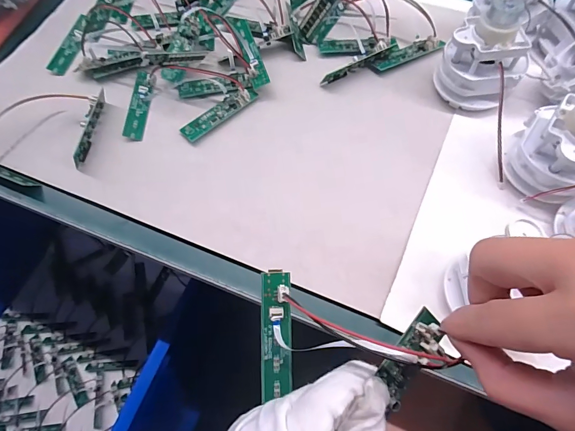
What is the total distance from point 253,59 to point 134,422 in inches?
16.07

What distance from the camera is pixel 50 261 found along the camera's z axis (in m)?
0.681

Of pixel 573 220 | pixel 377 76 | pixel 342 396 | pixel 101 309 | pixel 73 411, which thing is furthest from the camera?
pixel 101 309

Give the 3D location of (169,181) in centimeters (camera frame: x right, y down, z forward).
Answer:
(-10.5, -3.0, 31.6)

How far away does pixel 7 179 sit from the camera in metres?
0.314

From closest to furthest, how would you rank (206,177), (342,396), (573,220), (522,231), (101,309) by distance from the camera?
(342,396) < (522,231) < (573,220) < (206,177) < (101,309)

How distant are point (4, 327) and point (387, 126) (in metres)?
0.720

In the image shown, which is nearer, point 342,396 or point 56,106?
point 342,396

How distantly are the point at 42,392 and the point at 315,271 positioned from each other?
0.575 m

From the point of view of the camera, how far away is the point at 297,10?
398 mm

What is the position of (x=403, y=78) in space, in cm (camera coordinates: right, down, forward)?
(11.4, -13.5, 35.3)

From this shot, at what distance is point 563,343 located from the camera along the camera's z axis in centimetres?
10.6

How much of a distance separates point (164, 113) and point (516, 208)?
1.071 ft

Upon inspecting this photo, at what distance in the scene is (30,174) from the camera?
1.067ft

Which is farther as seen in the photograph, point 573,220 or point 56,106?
point 56,106

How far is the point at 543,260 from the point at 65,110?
1.286 feet

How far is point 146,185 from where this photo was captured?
314 mm

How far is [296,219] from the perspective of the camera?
29.8cm

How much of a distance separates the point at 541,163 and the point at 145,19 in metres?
0.431

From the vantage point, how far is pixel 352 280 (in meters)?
0.268

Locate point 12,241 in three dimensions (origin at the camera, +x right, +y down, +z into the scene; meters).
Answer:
(-0.490, 0.046, 0.636)

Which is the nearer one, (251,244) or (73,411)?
(251,244)

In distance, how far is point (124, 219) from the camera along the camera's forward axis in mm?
296
